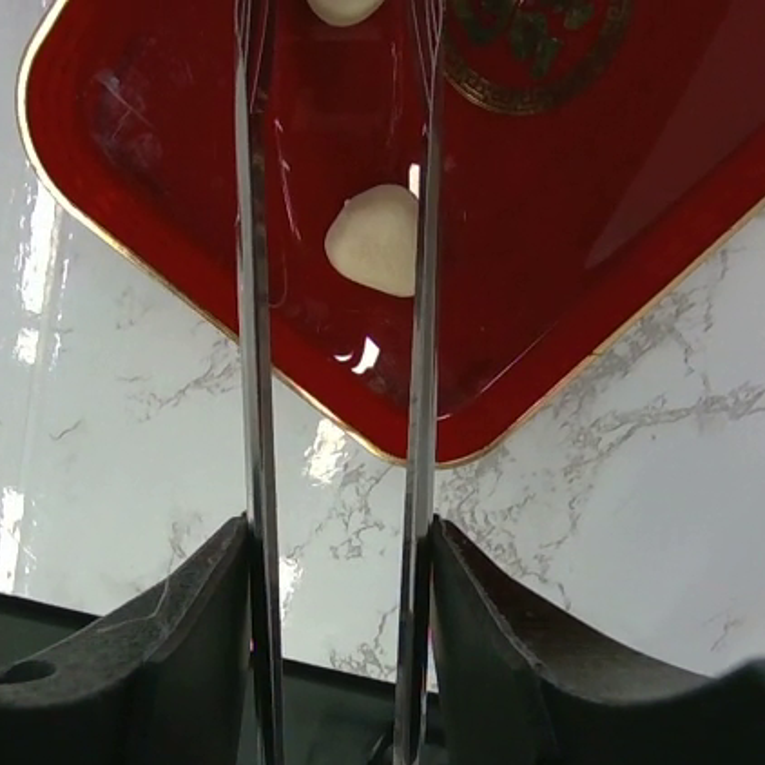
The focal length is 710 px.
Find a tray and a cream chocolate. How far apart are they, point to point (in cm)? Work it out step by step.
Tray: at (588, 218), depth ≈ 21.0 cm
Cream chocolate: at (376, 240), depth ≈ 19.5 cm
Gap across the image ≈ 6.5 cm
Depth gap = 21.0 − 19.5 = 1.5 cm
Total distance = √(gap across the image² + depth gap²) = √(6.5² + 1.5²) = 6.7 cm
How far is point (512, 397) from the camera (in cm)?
22.4
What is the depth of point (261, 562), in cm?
14.1
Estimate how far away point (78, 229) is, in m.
0.21
